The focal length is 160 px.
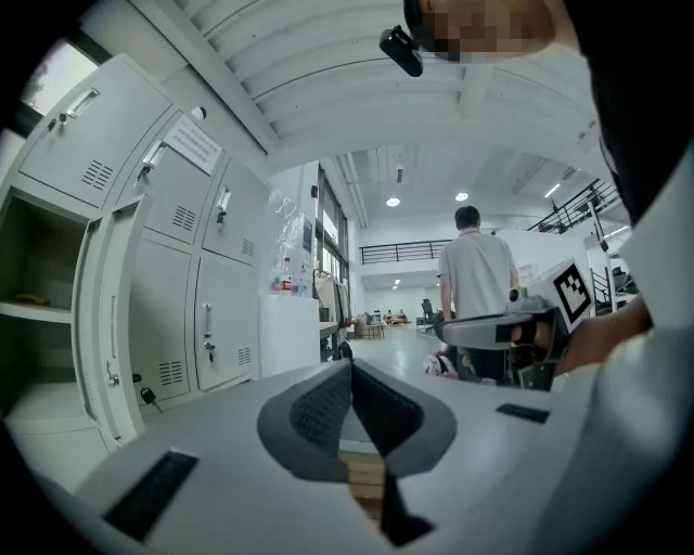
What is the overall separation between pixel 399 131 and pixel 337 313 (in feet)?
7.27

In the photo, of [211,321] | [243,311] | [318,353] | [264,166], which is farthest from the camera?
[264,166]

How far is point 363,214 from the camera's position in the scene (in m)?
5.93

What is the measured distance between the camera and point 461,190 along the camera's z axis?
453.4 cm

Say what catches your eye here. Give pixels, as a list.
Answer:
- open door [108, 314]

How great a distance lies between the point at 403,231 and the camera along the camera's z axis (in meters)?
5.99

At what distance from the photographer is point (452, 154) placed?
3.33 m

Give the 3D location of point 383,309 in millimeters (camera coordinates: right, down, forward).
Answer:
(1303, 1129, 5785)

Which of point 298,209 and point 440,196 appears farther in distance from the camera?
point 440,196

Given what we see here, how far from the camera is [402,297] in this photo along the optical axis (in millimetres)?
5709

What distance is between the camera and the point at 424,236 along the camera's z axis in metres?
5.76

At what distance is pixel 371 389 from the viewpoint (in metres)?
0.08

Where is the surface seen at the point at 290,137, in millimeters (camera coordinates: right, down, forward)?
(-609, -1509, 1369)

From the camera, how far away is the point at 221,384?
421 mm

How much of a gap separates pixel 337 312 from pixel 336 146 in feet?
6.50

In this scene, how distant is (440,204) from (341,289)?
5.41 m

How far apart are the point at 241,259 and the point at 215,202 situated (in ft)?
0.81
